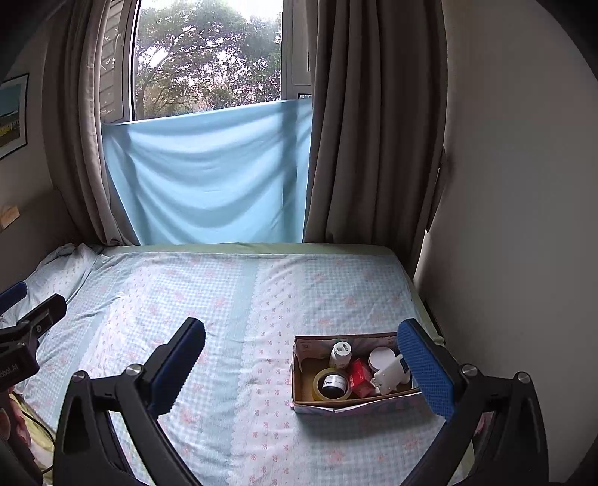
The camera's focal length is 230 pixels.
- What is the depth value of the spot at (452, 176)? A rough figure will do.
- 73 centimeters
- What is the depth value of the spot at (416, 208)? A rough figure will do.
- 90 centimeters
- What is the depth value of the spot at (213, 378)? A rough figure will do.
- 52 centimeters
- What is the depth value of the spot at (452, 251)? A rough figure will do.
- 77 centimeters
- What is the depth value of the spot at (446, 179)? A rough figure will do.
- 76 centimeters
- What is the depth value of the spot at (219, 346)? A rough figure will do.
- 61 centimeters
